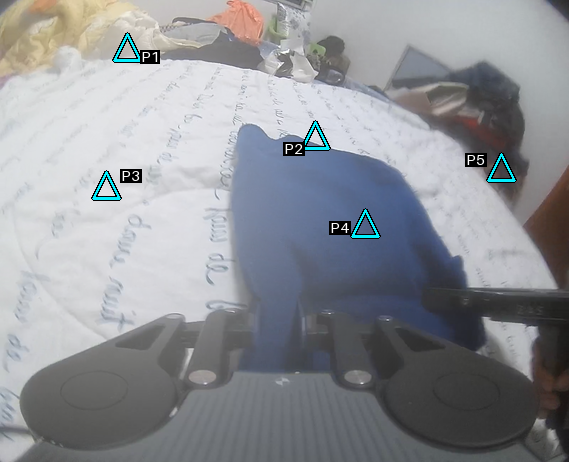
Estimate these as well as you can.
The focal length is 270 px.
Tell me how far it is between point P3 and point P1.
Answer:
Close to 587 mm.
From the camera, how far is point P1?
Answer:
That's 466 mm.
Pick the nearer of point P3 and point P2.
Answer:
Point P3 is closer.
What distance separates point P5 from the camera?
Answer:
Its depth is about 1277 mm.
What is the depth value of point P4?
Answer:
I'd estimate 206 mm.
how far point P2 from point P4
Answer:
About 232 mm.
